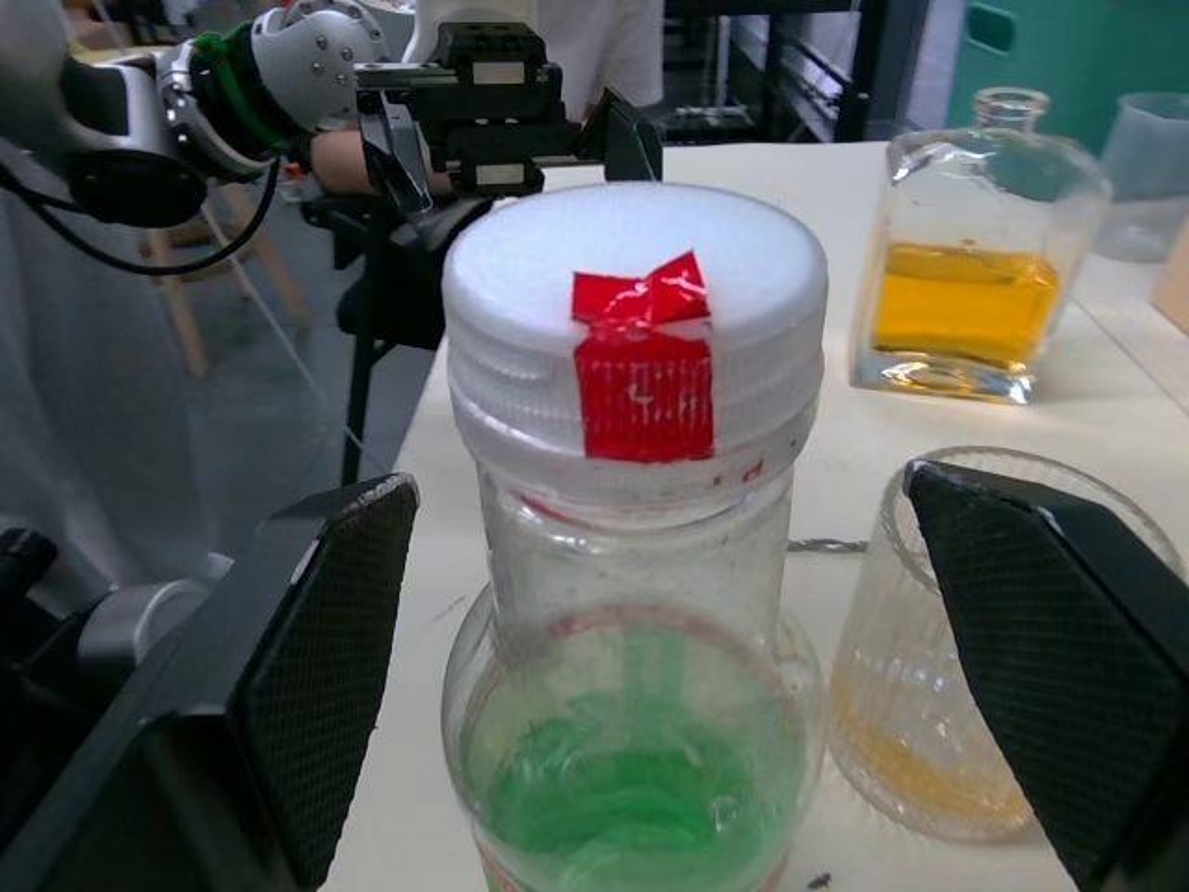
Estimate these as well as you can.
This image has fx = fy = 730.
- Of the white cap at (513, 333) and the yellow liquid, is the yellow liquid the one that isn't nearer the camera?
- Yes.
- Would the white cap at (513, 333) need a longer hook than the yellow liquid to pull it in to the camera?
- No.
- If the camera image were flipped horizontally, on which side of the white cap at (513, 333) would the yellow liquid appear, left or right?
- Left.
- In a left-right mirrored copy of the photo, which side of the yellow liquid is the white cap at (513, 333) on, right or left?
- Right.
